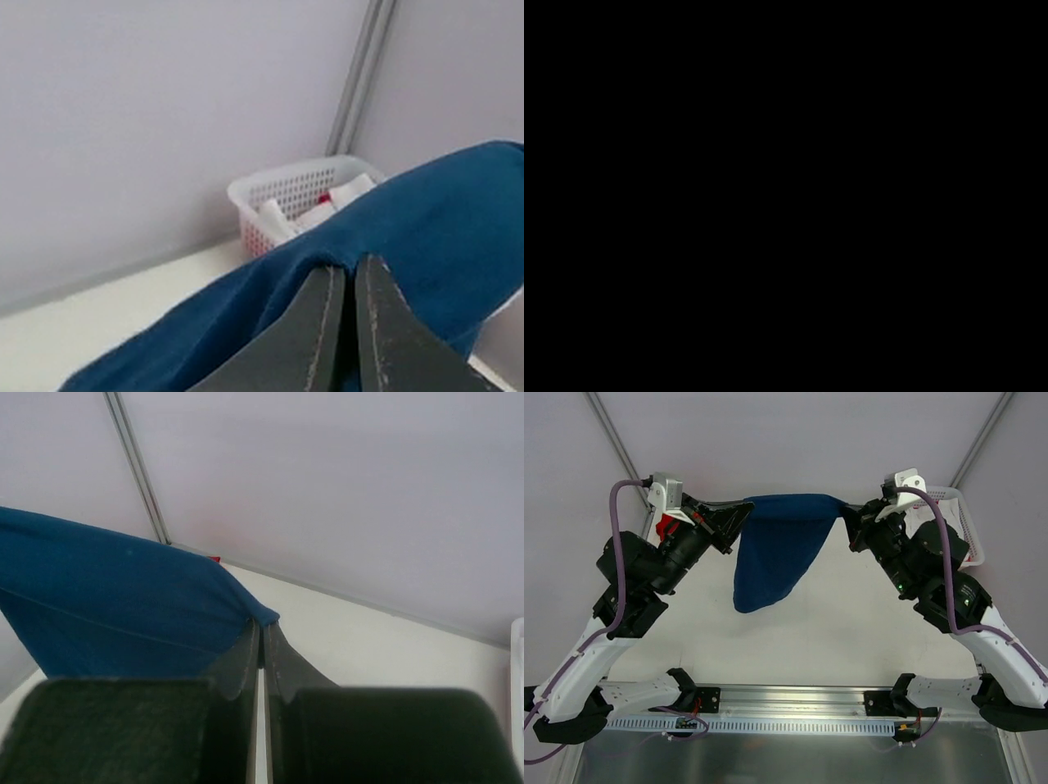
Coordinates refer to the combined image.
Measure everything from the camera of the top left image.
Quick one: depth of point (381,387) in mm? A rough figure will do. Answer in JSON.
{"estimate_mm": 81}
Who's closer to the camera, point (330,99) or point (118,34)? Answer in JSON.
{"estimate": "point (118,34)"}
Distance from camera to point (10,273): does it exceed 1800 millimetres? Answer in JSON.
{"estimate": false}
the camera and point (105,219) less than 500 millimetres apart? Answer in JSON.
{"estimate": false}
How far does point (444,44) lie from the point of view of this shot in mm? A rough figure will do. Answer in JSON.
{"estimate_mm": 947}
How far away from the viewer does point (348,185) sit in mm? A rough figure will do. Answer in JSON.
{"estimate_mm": 1085}
